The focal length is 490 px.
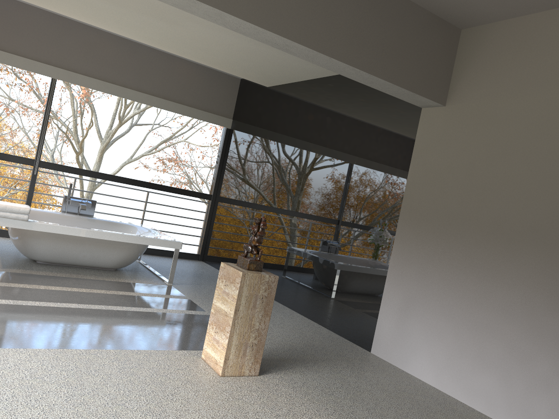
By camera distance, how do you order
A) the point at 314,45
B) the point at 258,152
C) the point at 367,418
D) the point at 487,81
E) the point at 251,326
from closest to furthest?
1. the point at 367,418
2. the point at 251,326
3. the point at 314,45
4. the point at 487,81
5. the point at 258,152

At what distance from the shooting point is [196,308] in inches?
191

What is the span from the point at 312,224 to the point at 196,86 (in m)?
3.23

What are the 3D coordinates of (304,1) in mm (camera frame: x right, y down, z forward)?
(173, -1456, 3436)

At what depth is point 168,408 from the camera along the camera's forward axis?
2.63m

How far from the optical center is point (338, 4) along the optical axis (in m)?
3.59

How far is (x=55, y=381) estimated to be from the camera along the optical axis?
2670mm

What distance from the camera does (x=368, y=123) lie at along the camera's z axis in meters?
5.12

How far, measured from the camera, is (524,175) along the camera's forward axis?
3.59 meters

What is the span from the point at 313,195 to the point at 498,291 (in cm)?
255

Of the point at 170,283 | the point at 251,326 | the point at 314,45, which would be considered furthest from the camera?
the point at 170,283

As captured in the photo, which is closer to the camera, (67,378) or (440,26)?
(67,378)

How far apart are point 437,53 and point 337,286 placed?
2433 millimetres

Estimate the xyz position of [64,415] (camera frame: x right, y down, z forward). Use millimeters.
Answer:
(-1017, 974, 2341)

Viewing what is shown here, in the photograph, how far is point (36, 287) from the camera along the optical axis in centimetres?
442

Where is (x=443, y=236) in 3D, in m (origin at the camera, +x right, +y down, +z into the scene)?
(1.37, 0.22, 4.10)

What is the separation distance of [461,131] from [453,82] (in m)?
0.48

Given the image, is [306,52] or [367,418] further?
[306,52]

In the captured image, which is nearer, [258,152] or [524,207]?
[524,207]

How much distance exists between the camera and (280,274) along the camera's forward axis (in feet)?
19.7

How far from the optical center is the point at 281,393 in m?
3.16

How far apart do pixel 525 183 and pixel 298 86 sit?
350 cm

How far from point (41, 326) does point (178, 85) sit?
4744 mm
